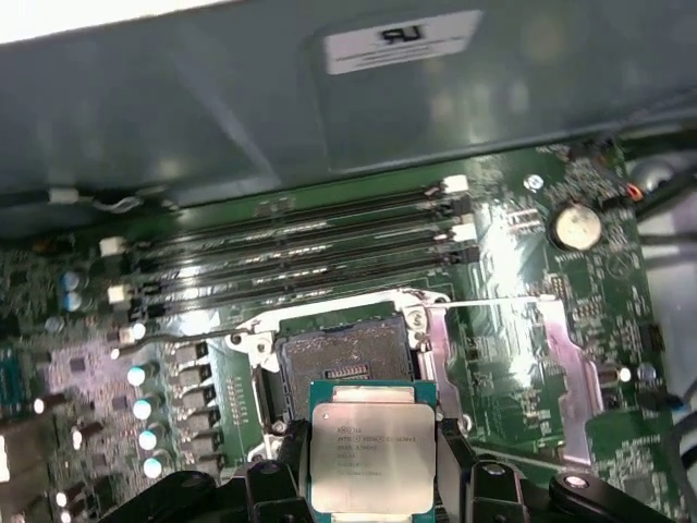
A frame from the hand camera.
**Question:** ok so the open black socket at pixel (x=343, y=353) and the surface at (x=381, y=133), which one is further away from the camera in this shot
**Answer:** open black socket at pixel (x=343, y=353)

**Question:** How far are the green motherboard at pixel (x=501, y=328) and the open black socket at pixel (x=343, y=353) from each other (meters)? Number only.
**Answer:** 0.073

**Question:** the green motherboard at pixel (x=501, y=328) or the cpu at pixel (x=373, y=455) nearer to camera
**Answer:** cpu

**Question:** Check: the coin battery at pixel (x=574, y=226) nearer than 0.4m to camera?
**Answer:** Yes.

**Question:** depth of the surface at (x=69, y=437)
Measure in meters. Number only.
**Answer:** 0.197

